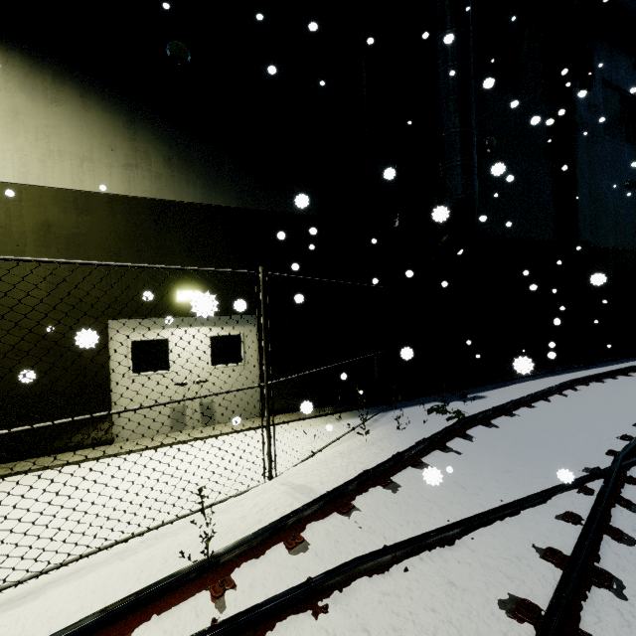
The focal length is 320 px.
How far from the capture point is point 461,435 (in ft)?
17.8

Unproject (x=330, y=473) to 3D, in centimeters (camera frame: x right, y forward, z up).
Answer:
(17, 445, -218)

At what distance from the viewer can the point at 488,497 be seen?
3.70 metres

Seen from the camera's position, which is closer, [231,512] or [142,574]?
[142,574]

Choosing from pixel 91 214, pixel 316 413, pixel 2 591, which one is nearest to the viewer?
pixel 2 591

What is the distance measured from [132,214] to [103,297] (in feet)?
5.89

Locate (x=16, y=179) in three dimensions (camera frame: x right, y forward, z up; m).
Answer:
(-5.45, 5.74, 2.50)

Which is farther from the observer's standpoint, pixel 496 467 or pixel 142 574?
pixel 496 467

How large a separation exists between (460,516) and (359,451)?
75.0 inches

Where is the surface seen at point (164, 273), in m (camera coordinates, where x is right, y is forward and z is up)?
(-3.26, 6.75, 0.94)

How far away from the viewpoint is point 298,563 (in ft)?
9.34

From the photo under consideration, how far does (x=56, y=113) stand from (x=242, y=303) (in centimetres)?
617

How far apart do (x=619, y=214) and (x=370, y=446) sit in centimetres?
1815

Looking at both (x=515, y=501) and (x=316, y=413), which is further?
(x=316, y=413)

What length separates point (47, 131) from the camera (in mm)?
5941

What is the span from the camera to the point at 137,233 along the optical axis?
655cm

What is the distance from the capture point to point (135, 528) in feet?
12.5

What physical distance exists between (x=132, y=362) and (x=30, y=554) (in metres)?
3.61

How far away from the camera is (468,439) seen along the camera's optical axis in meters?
5.32

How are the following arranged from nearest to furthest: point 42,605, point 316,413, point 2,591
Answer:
point 42,605
point 2,591
point 316,413

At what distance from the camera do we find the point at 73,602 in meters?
2.60

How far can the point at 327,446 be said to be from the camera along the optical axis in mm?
5695

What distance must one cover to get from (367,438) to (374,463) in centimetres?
121
